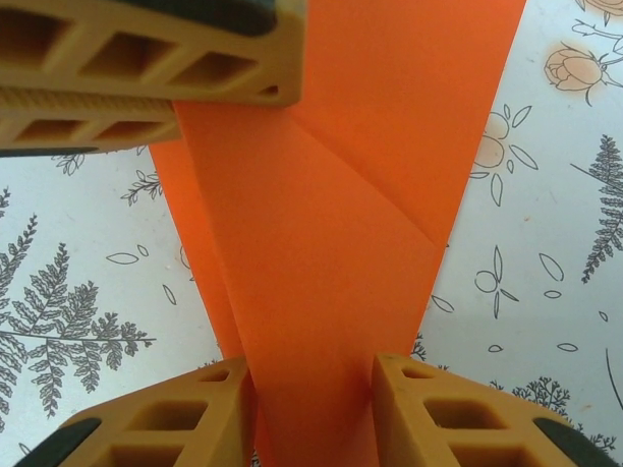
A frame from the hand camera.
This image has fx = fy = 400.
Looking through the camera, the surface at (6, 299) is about 12 centimeters away.
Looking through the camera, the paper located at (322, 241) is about 10 centimeters away.
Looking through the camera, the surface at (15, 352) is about 11 centimeters away.
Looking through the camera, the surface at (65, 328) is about 12 centimeters away.
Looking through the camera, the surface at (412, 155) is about 12 centimeters away.
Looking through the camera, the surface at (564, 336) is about 12 centimeters away.
